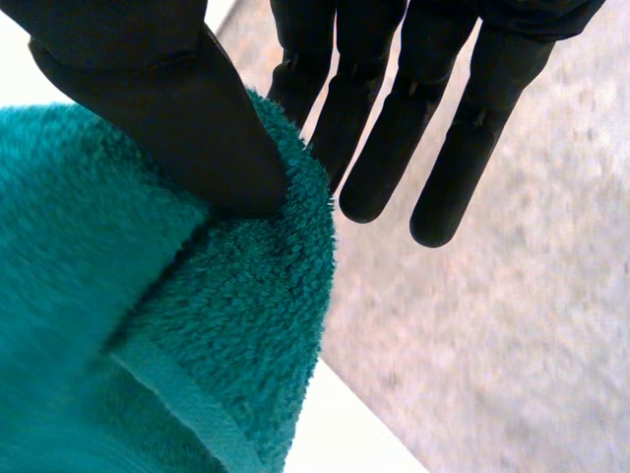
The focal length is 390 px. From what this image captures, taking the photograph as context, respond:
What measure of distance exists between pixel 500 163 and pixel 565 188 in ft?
0.321

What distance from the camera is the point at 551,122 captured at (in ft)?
1.892

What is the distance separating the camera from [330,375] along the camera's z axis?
708 millimetres

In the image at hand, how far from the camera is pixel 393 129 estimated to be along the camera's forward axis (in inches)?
5.22

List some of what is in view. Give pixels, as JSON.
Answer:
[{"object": "towel", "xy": [90, 297]}]

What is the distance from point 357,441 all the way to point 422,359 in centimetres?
17.0

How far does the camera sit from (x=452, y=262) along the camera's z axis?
63.9cm

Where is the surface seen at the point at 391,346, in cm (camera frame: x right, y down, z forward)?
(14.0, 19.9, 68.1)

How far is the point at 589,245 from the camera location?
0.551 meters

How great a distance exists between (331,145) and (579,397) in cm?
61.7

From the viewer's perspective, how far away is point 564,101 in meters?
0.570

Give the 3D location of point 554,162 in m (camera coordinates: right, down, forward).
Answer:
(0.363, -0.106, 0.574)

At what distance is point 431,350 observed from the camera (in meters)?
0.648

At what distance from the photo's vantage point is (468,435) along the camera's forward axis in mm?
615

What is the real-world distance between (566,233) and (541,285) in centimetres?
8.4
